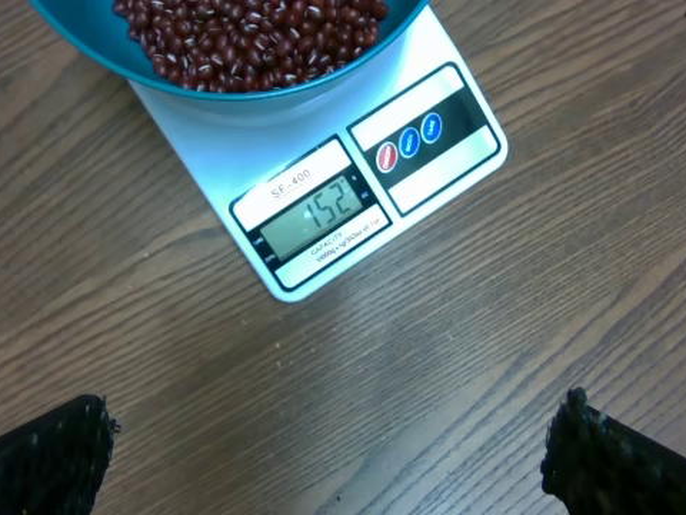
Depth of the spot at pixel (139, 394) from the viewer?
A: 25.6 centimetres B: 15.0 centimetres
A
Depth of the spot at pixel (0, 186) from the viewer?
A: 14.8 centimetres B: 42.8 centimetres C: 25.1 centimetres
C
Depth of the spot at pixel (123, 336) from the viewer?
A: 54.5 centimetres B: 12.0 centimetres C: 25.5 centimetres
C
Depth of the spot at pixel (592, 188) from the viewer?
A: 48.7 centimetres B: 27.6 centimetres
B
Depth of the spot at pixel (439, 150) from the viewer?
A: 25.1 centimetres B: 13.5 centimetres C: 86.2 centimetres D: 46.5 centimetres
A
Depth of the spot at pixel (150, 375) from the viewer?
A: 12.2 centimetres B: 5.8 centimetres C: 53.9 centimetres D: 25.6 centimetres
D
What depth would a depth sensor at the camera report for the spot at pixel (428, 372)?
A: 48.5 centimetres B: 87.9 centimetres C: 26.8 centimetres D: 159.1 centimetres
C
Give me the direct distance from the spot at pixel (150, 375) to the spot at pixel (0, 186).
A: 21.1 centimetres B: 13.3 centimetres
B
